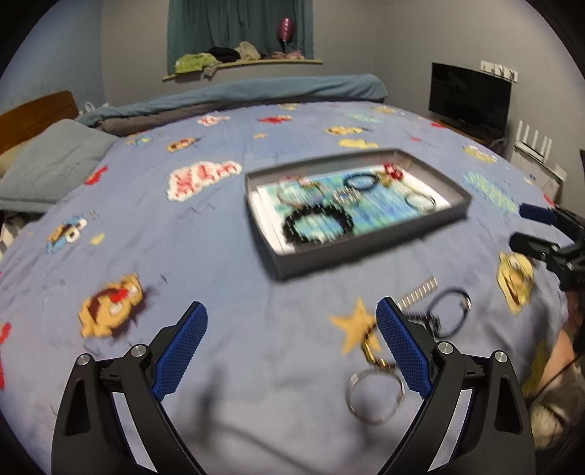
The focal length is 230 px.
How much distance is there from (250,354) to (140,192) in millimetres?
387

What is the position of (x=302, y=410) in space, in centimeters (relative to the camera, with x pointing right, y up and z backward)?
(0.7, -11.8, -12.5)

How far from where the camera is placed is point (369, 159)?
37.2cm

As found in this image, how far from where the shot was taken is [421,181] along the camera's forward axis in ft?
1.11

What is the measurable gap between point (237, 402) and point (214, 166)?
1.371 ft

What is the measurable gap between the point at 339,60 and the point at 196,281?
2.63 m

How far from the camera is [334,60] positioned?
1.81 meters

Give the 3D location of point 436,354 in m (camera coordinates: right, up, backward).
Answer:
(0.053, -0.042, -0.063)

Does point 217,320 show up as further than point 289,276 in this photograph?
No

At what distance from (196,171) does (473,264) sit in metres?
0.48

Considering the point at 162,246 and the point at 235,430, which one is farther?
the point at 162,246

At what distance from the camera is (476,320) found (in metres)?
0.15

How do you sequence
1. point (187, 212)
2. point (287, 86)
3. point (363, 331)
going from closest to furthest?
1. point (363, 331)
2. point (187, 212)
3. point (287, 86)

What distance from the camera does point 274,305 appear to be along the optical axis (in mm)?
189

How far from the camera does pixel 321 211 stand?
282 mm

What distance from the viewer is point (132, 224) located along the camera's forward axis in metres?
0.29

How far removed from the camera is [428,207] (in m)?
0.28
